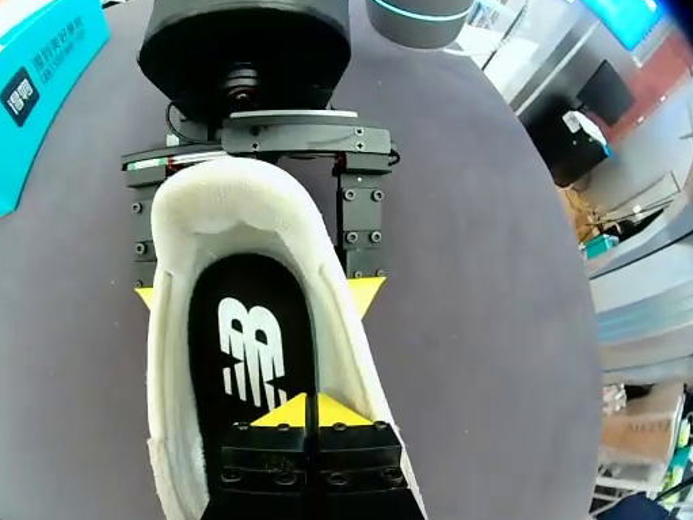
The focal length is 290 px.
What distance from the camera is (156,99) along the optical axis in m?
0.207

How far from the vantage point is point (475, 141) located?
0.950ft

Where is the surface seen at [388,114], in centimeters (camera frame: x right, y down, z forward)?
(4.6, -14.7, 26.4)

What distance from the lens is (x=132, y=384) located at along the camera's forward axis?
129 millimetres

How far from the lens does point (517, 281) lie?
23.4 cm

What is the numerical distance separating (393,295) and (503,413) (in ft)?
0.462

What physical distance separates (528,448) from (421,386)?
14.6 centimetres

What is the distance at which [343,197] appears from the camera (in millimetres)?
132

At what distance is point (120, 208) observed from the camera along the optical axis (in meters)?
0.164

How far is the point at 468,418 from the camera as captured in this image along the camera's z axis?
17.8cm

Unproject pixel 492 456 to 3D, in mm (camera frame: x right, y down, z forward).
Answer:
(127, 155, 171)

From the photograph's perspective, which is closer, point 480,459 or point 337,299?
point 337,299

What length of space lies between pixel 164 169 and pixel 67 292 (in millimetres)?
133

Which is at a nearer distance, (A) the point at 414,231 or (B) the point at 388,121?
(A) the point at 414,231

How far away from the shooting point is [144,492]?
102 millimetres

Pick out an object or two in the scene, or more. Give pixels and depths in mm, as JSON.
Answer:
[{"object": "insole", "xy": [248, 346], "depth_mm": 117}]

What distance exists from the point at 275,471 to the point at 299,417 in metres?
0.026

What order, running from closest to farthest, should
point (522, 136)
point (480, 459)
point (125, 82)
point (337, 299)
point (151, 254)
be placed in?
point (337, 299) → point (151, 254) → point (480, 459) → point (125, 82) → point (522, 136)
